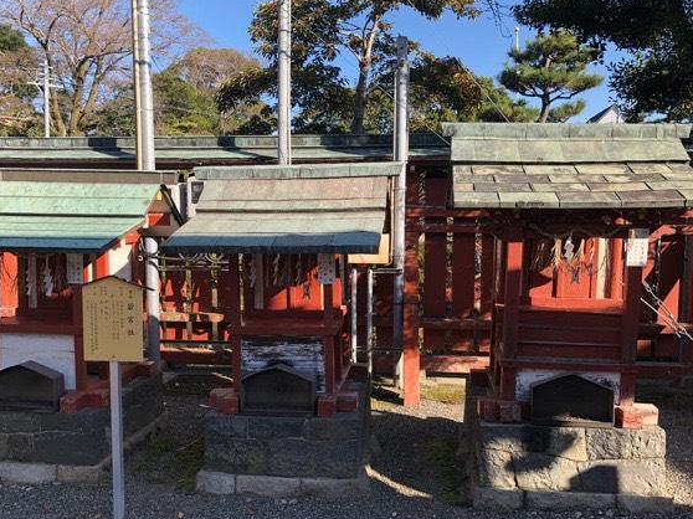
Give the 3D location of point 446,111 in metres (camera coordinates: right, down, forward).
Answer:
(2.30, -3.42, 14.16)

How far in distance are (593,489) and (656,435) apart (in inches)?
25.8

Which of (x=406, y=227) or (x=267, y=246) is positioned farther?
(x=406, y=227)

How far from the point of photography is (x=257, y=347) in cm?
520

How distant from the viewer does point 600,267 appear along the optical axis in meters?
5.52

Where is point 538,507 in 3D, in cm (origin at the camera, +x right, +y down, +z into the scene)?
(152, 197, 482)

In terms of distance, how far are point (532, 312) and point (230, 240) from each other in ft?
8.42

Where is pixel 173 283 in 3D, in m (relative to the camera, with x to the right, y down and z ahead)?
(-2.40, 0.34, 8.38)

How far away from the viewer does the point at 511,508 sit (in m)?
4.83

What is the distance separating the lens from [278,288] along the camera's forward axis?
536cm

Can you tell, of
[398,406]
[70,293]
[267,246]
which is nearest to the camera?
[267,246]

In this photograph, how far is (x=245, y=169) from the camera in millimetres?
5553

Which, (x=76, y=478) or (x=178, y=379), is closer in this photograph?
(x=76, y=478)

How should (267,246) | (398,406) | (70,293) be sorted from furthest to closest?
(398,406), (70,293), (267,246)

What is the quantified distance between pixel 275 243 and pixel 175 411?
3.60 meters

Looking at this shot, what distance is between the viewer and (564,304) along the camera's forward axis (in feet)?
17.4

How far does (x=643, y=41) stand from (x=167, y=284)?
22.6 ft

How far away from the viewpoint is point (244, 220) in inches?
203

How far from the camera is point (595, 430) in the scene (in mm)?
4838

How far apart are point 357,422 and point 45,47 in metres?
23.7

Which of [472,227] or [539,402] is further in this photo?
[472,227]

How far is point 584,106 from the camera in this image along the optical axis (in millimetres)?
21324

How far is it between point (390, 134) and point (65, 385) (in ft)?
18.1
